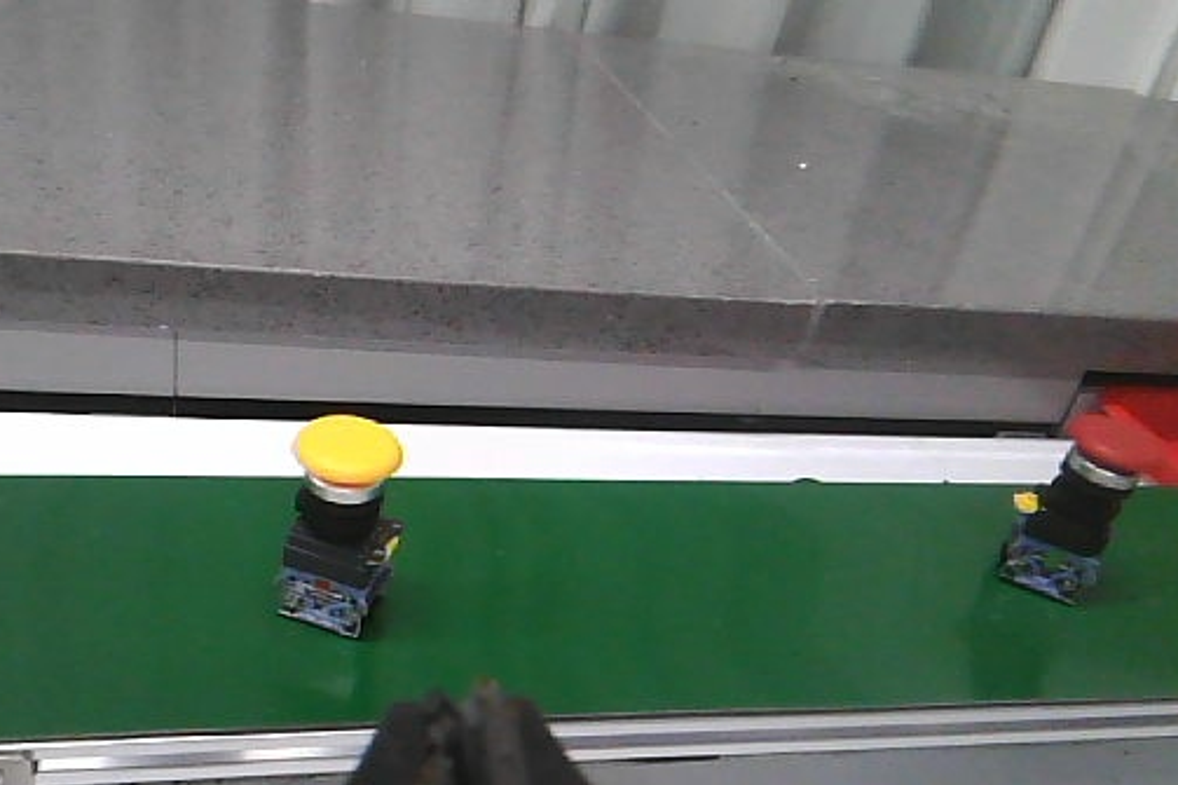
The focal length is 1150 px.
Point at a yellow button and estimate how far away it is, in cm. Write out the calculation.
Pixel: (347, 451)
Edges: (296, 451), (401, 451)
Size in the image = 401 - 296 = 105 px
Physical size ~ 3.7 cm
Depth = focal length * physical size / size in the image = 1150 * 3.7 / 105 = 40.5 cm
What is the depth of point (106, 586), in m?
0.431
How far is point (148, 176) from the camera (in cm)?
69.9
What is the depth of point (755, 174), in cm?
87.1
